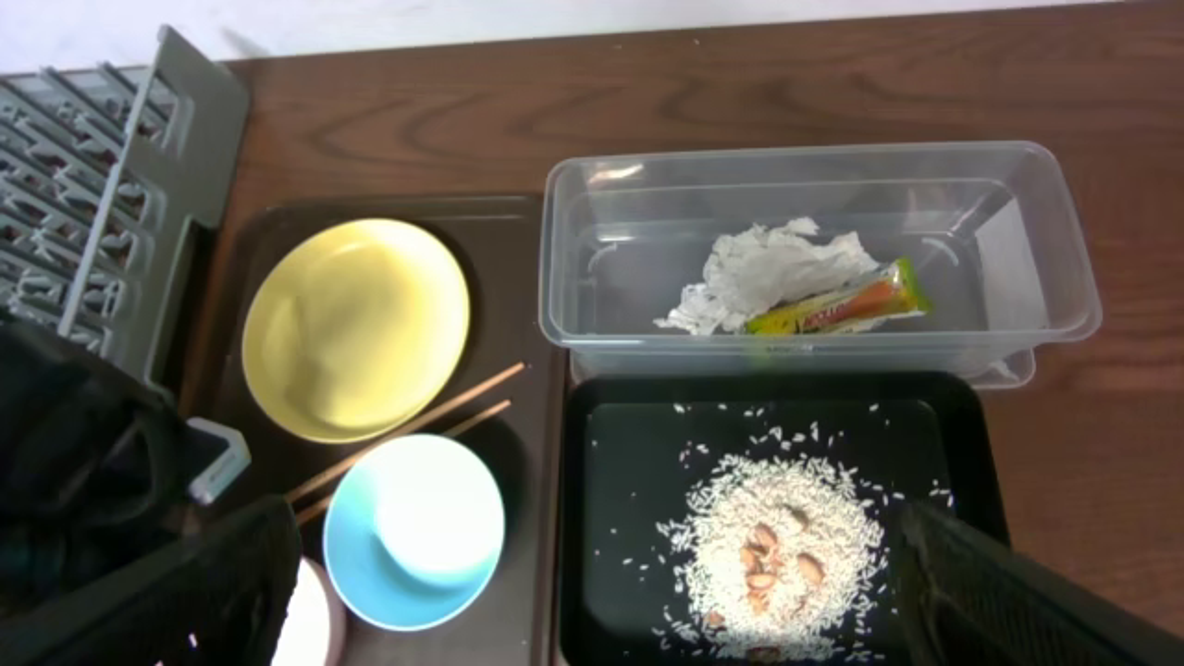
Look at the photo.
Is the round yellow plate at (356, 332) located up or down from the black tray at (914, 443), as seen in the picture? up
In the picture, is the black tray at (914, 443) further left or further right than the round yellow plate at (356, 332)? right
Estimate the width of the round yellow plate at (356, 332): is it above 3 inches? yep
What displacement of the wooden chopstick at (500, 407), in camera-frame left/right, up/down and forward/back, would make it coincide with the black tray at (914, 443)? 11.4 inches right, 0.8 inches down and 1.6 inches back
